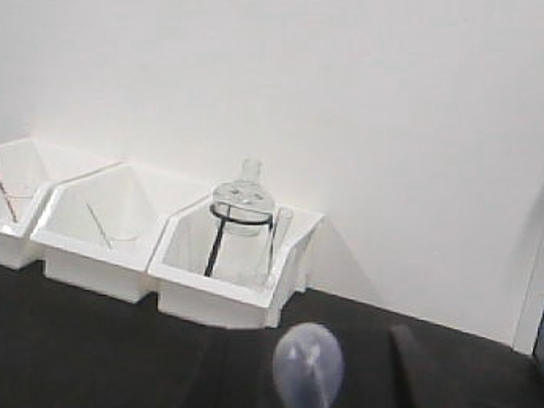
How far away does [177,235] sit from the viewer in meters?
0.970

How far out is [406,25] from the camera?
3.323ft

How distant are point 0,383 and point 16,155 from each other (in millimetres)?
481

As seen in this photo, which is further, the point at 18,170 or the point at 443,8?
the point at 18,170

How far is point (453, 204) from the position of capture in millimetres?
1039

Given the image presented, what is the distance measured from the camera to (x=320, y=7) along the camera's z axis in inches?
40.98

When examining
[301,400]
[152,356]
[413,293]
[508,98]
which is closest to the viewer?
[301,400]

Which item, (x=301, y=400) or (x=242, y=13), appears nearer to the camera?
(x=301, y=400)

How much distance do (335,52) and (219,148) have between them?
218 mm

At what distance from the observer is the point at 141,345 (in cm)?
87.1

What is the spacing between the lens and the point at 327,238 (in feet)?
3.618

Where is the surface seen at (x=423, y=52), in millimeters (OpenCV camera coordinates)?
(199, -199, 1013)

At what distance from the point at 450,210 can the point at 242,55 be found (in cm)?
35.8

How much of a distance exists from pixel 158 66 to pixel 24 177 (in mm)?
255

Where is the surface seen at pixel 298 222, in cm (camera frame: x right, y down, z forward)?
(3.7, 2.7, 108.0)

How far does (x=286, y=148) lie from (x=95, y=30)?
1.087 feet

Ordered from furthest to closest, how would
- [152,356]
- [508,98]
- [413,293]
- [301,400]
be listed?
[413,293] → [508,98] → [152,356] → [301,400]

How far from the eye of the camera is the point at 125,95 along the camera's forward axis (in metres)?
1.150

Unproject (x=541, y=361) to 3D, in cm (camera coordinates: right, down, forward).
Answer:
(33.1, 19.4, 95.4)

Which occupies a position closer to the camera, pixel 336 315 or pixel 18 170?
pixel 336 315

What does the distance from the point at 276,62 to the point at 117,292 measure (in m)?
0.376

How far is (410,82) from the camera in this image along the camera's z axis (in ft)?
3.363

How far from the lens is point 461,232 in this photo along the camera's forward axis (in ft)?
3.424
